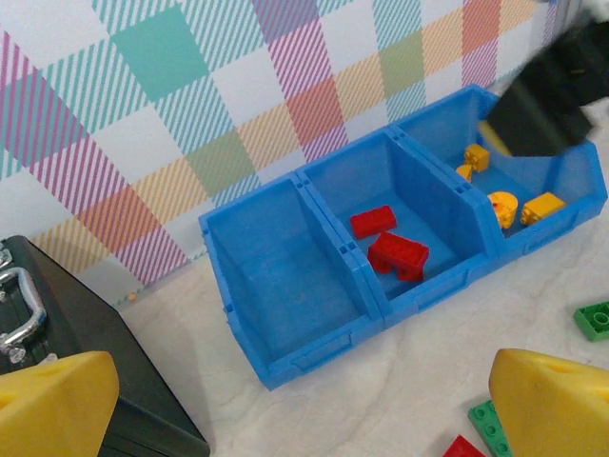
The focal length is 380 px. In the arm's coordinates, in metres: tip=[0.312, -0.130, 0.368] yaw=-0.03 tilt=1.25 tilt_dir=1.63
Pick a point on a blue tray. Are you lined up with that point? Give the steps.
Blue tray: at (305, 297)
Spot straight below the gripper: below the picture
Error right in the picture: about -0.082 m
Error up in the picture: about 0.262 m
Picture right, in the arm's axes = (cos(yaw), sin(yaw)) = (cos(-0.03), sin(-0.03)) = (1.000, -0.030)
Picture up, in the arm's axes = (-sin(yaw), cos(yaw)) = (0.030, 1.000)
Move = error right * picture right + error up * picture up = -0.082 * (1.000, -0.030) + 0.262 * (0.030, 1.000) = (-0.074, 0.264) m
Goal = tip + move = (0.312, -0.130) + (-0.074, 0.264) = (0.238, 0.134) m
Length of the move = sqrt((-0.074)^2 + 0.264^2) = 0.274 m
Lined up (within 0.02 m)? 0.274 >= 0.02, so no
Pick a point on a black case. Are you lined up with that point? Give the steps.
Black case: at (150, 424)
Spot straight below the gripper: below the picture
Error right in the picture: about -0.193 m
Error up in the picture: about 0.068 m
Picture right, in the arm's axes = (cos(yaw), sin(yaw)) = (cos(-0.03), sin(-0.03)) = (1.000, -0.030)
Picture up, in the arm's axes = (-sin(yaw), cos(yaw)) = (0.030, 1.000)
Move = error right * picture right + error up * picture up = -0.193 * (1.000, -0.030) + 0.068 * (0.030, 1.000) = (-0.191, 0.074) m
Goal = tip + move = (0.312, -0.130) + (-0.191, 0.074) = (0.121, -0.056) m
Length of the move = sqrt((-0.191)^2 + 0.074^2) = 0.205 m
Lined up (within 0.02 m)? 0.205 >= 0.02, so no
